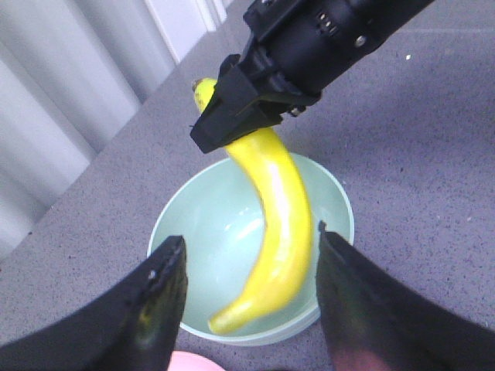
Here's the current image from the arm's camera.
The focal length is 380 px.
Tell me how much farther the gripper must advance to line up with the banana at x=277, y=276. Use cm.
About 15.7 cm
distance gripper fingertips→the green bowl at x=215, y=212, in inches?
About 12.6 in
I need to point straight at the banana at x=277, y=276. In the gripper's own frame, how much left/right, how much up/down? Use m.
0.026 m right, then 0.113 m down
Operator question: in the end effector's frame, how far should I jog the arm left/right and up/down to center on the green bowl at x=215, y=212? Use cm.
3.3 cm left, then 12.5 cm down
